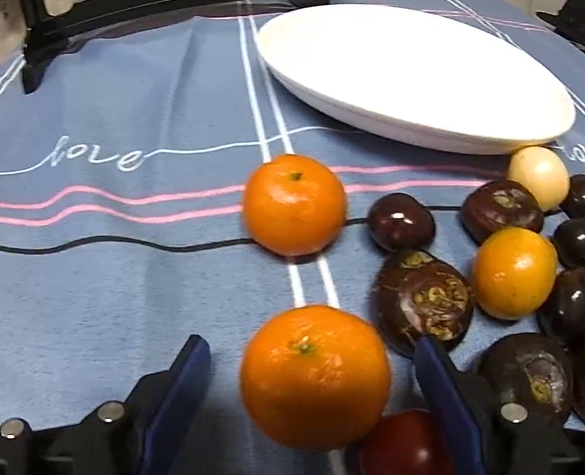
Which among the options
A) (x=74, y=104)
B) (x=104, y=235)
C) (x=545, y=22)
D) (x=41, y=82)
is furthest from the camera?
(x=545, y=22)

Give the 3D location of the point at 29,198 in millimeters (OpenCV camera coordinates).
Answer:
(-156, -24, 177)

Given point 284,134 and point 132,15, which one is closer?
point 284,134

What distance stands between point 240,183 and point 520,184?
0.146 metres

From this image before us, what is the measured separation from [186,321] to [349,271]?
0.230 ft

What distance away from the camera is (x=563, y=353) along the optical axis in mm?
105

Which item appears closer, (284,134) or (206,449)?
(206,449)

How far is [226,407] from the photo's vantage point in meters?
0.116

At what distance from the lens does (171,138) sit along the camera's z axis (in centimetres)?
21.3

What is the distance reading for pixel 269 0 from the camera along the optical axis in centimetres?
43.7

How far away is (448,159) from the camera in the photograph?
0.672 ft

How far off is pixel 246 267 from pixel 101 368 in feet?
0.241

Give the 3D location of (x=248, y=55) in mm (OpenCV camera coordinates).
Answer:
(-41, -162, 297)

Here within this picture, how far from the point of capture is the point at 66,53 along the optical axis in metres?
0.341

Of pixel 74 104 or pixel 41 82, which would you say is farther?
pixel 41 82

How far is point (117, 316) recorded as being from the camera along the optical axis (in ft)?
0.443

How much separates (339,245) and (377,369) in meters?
0.074

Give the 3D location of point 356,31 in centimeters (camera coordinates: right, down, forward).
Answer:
(5.9, -19.8, 31.0)

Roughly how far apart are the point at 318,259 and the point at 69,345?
11.3cm

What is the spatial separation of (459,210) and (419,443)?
12.6 centimetres

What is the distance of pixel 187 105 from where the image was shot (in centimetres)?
23.8

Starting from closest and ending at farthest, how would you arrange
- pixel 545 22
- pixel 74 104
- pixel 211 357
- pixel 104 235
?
pixel 211 357
pixel 104 235
pixel 74 104
pixel 545 22

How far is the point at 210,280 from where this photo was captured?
150mm
